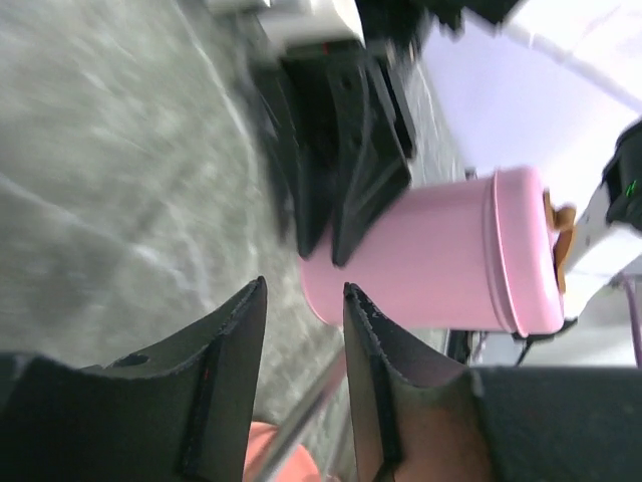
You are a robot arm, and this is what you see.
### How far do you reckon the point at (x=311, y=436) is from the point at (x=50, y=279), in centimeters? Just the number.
21.2

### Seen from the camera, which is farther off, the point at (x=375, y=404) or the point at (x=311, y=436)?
point at (x=311, y=436)

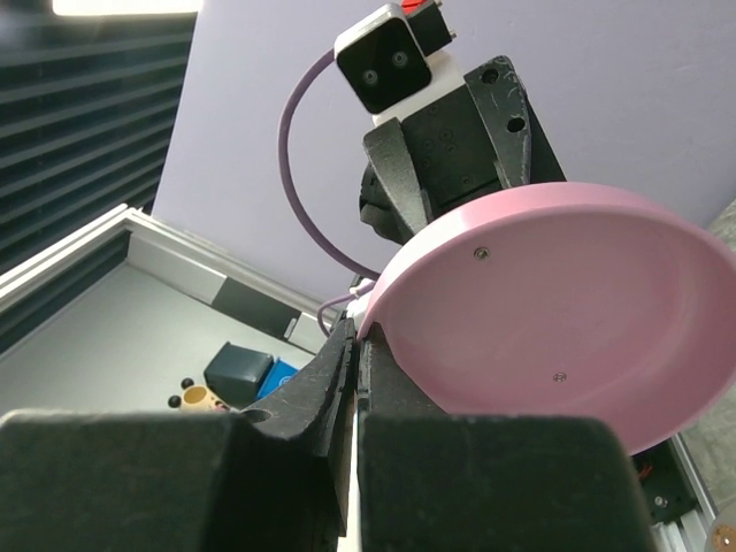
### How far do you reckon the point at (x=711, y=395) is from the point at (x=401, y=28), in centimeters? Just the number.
20.5

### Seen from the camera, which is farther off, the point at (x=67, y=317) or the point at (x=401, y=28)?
point at (x=67, y=317)

